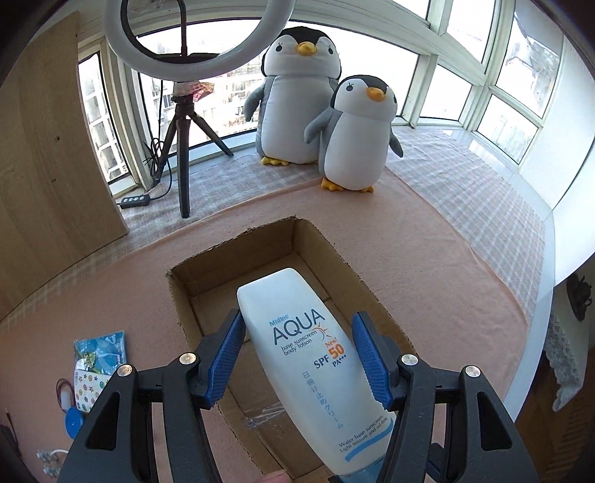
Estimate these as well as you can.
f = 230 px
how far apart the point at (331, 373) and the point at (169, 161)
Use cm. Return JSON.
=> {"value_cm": 49.7}
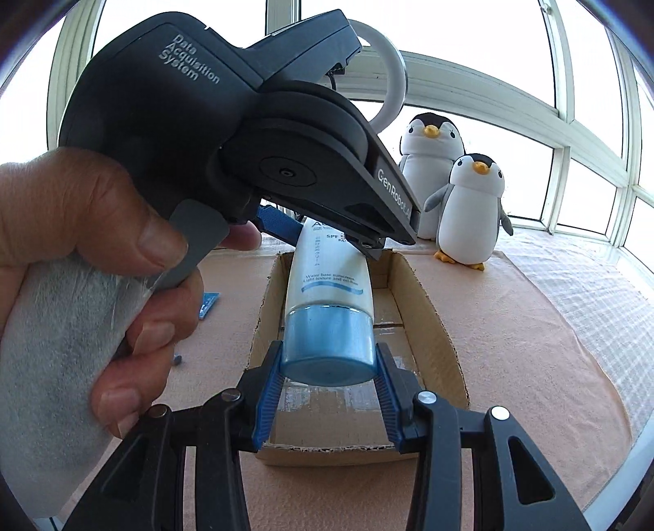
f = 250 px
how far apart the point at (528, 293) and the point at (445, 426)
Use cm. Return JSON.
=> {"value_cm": 45.5}
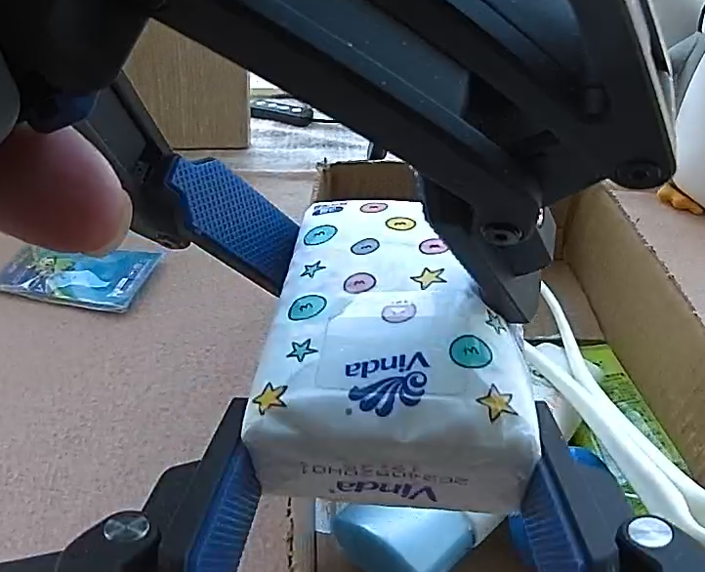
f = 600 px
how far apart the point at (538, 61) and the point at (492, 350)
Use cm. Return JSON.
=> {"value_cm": 5.9}
